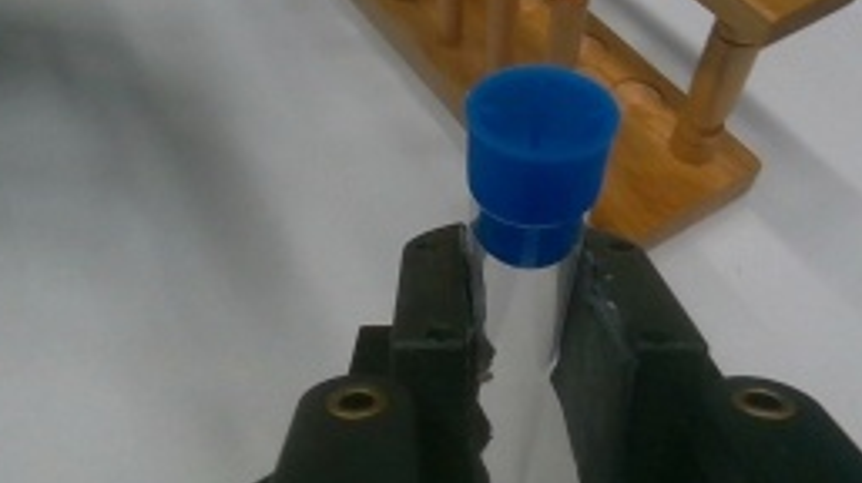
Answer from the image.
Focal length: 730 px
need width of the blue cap About 0.013 meters
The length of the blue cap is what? About 0.021 meters
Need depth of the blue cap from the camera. About 0.064 meters
